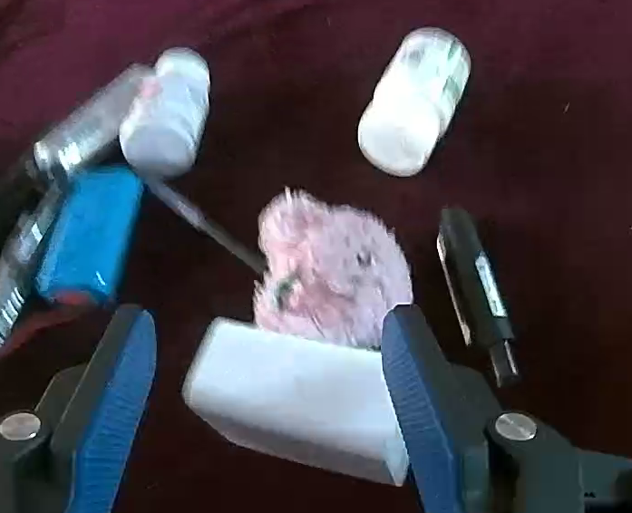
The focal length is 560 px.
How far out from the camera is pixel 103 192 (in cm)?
23.5

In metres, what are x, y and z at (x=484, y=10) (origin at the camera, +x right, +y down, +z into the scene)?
(0.093, -0.128, 0.270)

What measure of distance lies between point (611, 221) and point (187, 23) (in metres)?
0.285

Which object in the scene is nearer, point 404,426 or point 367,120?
point 404,426

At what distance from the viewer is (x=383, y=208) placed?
0.702 ft

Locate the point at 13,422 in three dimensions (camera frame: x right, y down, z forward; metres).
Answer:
(-0.045, 0.027, 0.074)

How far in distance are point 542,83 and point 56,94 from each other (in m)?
0.296

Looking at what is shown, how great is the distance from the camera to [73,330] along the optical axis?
214mm

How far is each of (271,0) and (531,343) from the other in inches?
10.46

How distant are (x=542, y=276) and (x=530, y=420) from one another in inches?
4.31

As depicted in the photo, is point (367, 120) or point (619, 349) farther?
point (367, 120)

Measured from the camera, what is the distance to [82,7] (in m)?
0.408

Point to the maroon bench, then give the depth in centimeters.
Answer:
(609, 55), 22.9 centimeters

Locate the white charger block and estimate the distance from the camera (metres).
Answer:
(302, 403), 0.131 metres

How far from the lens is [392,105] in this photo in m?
0.207

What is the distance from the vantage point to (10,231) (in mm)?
257

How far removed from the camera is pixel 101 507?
0.251 feet

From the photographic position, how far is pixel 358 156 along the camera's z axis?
0.232 m

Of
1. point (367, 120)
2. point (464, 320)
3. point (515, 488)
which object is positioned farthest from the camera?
point (367, 120)

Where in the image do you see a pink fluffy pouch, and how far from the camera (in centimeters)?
[334,274], 16.5 centimeters

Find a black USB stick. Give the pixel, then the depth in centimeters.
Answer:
(476, 287), 17.5 centimeters
